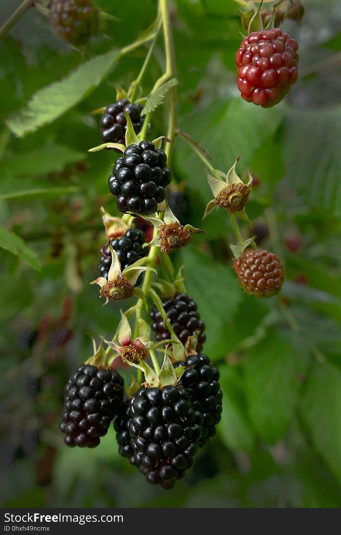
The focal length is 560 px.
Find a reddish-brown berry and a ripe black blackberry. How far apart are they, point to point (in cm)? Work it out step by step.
Reddish-brown berry: pixel (266, 67), depth ≈ 14.5 cm
Ripe black blackberry: pixel (164, 433), depth ≈ 14.7 cm
Gap across the image ≈ 9.8 cm
Depth gap = 14.7 - 14.5 = 0.2 cm
Total distance = sqrt(gap across the image^2 + depth gap^2) = sqrt(9.8^2 + 0.2^2) = 9.8 cm
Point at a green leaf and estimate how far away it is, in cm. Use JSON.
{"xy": [61, 94], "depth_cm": 19.3}
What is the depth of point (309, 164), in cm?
26.1
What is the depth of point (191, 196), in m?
0.233
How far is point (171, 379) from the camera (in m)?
0.153
